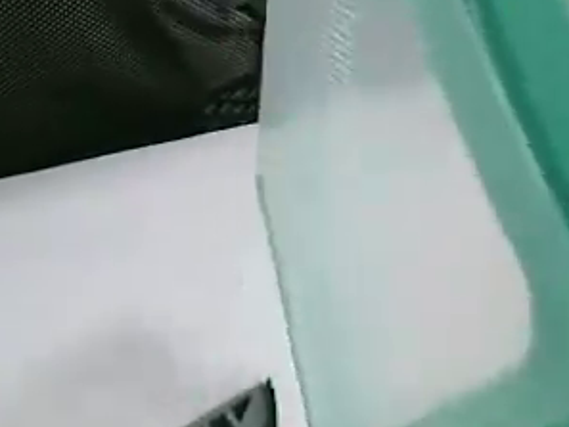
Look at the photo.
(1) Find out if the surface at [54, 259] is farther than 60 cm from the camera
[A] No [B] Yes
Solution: A
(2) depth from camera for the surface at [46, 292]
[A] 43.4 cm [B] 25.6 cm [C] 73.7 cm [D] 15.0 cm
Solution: A
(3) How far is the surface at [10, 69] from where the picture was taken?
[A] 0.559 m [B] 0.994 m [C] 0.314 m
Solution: A
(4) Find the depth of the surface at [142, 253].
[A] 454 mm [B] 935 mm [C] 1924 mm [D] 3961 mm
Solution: A
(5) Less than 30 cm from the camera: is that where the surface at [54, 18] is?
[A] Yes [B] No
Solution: B
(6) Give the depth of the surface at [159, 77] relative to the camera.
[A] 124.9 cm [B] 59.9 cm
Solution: B
